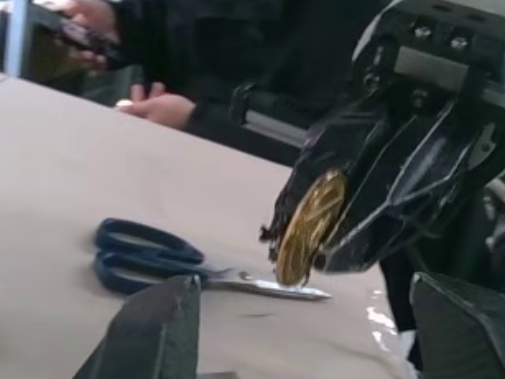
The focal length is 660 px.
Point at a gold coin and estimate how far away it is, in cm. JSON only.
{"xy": [318, 211], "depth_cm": 14.4}
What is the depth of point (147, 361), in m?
0.070
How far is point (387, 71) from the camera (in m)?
0.181
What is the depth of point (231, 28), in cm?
90.3
